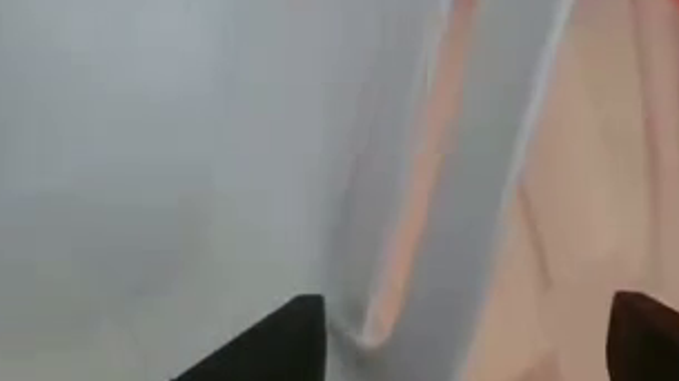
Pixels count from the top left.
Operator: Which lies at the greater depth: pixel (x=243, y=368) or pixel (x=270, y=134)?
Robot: pixel (x=270, y=134)
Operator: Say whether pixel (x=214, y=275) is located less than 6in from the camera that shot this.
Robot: no
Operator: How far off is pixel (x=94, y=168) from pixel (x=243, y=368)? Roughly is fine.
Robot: 5in
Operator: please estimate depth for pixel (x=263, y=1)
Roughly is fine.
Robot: 8in
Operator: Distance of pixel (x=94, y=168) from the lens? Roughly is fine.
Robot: 8in
